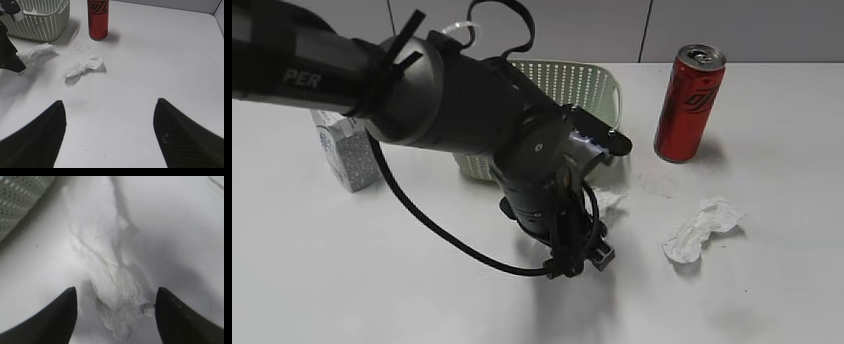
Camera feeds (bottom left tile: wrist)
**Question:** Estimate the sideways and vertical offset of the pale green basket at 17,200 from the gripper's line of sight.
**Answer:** Aligning the claw with the pale green basket at 17,200 in the tool frame takes 6.0 centimetres to the left and 6.7 centimetres up.

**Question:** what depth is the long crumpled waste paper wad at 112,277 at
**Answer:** In camera coordinates, the long crumpled waste paper wad at 112,277 has a depth of 13.4 centimetres.

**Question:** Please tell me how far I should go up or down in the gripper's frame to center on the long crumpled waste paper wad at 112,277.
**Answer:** Seen from the wrist camera, the long crumpled waste paper wad at 112,277 sits off the gripper axis vertically, at 1.0 centimetres up.

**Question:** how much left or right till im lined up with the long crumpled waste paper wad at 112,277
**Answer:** In the left-right direction, the long crumpled waste paper wad at 112,277 is displaced from the claw by 0.3 centimetres to the left.

